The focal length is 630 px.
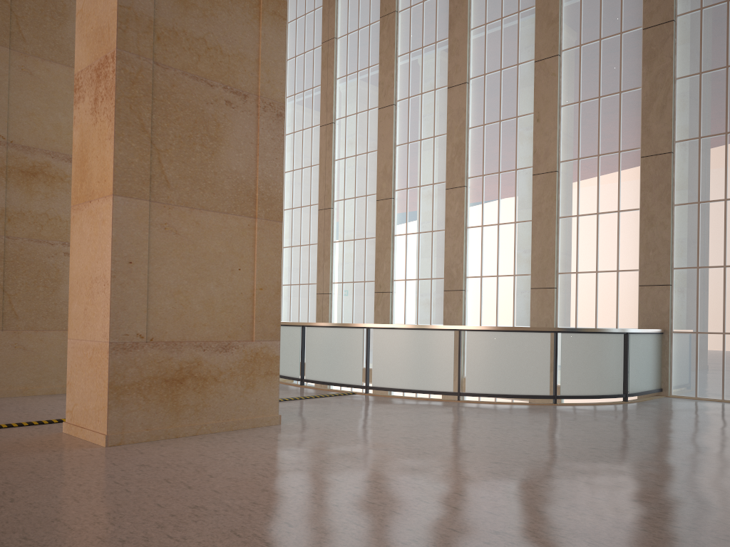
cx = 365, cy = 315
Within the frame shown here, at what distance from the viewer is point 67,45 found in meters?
14.8

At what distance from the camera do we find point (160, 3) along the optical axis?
937 centimetres

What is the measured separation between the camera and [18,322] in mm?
14047

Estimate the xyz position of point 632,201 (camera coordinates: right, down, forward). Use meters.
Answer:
(7.40, -3.14, 17.44)

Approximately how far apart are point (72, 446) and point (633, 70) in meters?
16.8

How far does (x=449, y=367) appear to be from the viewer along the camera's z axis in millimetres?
14808

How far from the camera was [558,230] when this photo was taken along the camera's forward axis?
1892cm

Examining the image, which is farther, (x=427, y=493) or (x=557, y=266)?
(x=557, y=266)

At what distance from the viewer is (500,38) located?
20.5 metres

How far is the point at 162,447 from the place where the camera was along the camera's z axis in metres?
8.80

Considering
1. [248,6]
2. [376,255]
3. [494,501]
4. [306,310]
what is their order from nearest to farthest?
[494,501], [248,6], [376,255], [306,310]

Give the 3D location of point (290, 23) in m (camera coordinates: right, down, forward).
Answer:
(-3.32, -12.97, 28.10)

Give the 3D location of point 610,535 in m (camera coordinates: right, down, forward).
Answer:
(2.13, 1.91, 5.47)

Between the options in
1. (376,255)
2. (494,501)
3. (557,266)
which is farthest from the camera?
(376,255)

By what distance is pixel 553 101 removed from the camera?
19.0 metres

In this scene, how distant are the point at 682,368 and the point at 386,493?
499 inches

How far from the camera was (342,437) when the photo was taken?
983 cm

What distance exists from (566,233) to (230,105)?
11.9 metres

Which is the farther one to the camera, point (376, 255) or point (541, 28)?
point (376, 255)

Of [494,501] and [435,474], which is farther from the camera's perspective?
[435,474]

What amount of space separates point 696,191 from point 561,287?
438 cm

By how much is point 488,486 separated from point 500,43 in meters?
17.5

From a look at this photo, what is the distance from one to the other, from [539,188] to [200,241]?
1257cm
